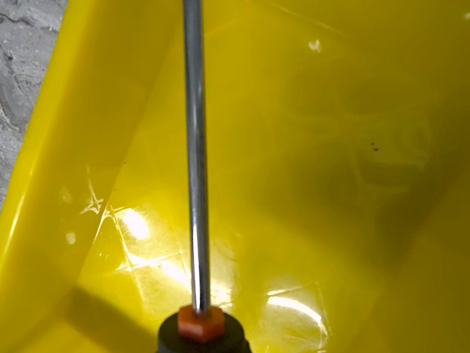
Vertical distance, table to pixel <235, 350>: 0.10m
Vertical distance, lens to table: 0.17m
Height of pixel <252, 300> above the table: 0.00m
